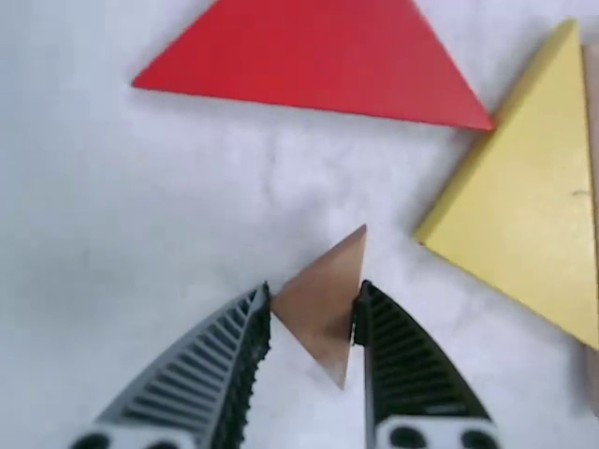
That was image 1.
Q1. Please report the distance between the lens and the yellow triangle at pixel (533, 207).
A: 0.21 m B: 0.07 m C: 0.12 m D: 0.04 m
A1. C

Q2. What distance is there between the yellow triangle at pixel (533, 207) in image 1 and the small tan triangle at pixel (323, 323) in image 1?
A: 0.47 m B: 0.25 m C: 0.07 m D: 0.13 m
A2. C

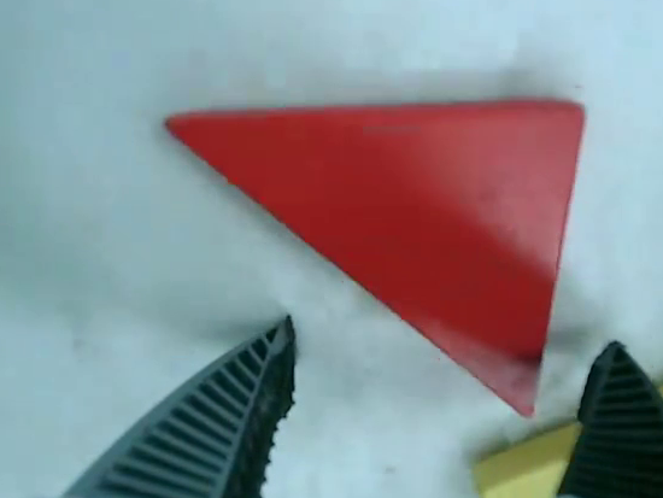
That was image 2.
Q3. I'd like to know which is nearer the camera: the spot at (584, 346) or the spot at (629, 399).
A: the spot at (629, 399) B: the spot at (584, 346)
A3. A

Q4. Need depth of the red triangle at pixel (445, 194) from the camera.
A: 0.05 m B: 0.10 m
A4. B

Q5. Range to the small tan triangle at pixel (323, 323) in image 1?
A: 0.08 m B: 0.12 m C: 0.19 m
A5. B

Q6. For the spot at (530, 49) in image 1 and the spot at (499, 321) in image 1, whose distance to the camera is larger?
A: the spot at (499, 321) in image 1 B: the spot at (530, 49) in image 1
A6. A

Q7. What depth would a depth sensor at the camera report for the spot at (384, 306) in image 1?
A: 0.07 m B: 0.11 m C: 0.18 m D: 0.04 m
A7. B

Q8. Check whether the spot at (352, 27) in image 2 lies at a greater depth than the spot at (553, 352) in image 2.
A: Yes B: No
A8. B

